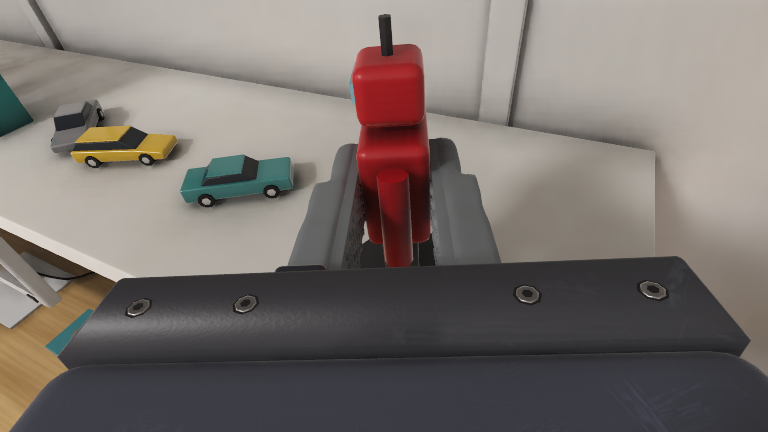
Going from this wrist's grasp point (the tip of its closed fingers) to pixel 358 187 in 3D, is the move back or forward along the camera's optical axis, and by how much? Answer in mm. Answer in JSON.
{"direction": "back", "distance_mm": 29}

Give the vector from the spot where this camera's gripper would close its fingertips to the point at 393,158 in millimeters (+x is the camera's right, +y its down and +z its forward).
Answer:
(-2, 3, -34)

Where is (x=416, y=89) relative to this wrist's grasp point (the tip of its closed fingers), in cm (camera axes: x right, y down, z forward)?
(0.4, -1.6, -4.2)

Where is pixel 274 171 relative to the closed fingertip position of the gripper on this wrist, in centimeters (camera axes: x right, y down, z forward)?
(-8.1, -1.0, 11.7)

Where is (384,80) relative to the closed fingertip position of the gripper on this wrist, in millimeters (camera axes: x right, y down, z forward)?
(-5, -19, -44)

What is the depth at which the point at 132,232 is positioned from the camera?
10.43 inches

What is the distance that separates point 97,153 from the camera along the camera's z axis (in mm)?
316

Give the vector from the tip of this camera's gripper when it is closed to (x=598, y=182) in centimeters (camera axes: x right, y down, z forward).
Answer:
(13.9, -0.1, 10.9)

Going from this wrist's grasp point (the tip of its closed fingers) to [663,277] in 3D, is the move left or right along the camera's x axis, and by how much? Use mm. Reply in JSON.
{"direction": "right", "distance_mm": 44}

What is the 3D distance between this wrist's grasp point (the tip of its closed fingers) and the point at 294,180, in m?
0.151

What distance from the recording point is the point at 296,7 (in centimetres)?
36.1

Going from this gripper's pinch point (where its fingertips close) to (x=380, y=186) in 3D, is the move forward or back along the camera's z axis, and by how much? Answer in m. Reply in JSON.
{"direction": "back", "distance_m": 0.038}

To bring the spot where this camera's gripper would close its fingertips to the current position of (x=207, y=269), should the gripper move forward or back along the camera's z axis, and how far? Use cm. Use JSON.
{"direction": "forward", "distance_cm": 7.4}

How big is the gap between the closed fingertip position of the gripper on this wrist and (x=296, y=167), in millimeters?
162

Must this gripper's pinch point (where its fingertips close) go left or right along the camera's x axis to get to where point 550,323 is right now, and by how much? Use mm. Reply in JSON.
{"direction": "right", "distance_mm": 21}

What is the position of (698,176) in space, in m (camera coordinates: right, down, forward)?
(0.235, -0.030, 0.303)

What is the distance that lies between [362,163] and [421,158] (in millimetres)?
19

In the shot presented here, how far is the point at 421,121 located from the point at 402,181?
0.095 feet

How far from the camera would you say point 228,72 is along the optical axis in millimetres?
450

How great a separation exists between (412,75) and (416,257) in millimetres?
73
